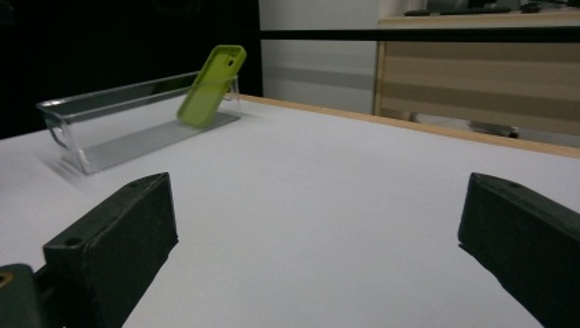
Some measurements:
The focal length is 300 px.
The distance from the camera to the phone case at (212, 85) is 45.4 centimetres.
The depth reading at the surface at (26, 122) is 93.9 centimetres.
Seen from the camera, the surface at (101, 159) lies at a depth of 35.8 centimetres.
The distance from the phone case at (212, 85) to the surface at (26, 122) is 86.7 centimetres.
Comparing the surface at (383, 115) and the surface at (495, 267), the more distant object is the surface at (383, 115).
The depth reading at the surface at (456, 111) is 133.0 centimetres.
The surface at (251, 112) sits 54.3 centimetres from the camera.
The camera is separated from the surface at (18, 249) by 24.3 centimetres.
